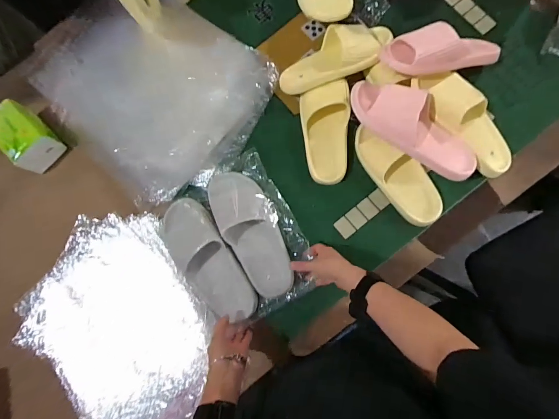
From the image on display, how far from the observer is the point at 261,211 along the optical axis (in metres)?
0.650

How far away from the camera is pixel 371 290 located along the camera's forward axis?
0.491m

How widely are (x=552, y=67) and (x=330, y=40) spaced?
467mm

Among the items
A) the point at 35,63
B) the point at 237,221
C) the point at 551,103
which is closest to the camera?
the point at 237,221

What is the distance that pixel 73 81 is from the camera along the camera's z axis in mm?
756

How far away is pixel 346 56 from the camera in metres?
0.658

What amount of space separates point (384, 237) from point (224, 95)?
1.525ft

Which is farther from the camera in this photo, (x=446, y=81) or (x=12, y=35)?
(x=12, y=35)

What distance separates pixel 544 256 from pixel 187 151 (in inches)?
39.40

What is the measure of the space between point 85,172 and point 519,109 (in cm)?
102.0

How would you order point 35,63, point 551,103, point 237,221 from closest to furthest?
point 237,221 < point 551,103 < point 35,63

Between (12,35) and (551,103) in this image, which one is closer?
(551,103)

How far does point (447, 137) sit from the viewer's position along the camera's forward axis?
62.5cm

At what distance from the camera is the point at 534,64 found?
70.1 cm

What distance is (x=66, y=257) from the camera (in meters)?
0.699

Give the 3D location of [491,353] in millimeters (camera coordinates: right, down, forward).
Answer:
(611, 415, 965)

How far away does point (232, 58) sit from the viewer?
2.450ft

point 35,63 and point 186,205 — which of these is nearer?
point 186,205

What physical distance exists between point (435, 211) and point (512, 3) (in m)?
0.487

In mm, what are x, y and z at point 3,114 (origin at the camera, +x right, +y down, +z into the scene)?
(-550, -190, 668)

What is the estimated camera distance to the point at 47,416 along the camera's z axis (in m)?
1.133

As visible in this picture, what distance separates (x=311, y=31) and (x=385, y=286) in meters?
0.596

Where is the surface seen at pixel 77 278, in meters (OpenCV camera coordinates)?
(-0.426, 0.147, 0.705)
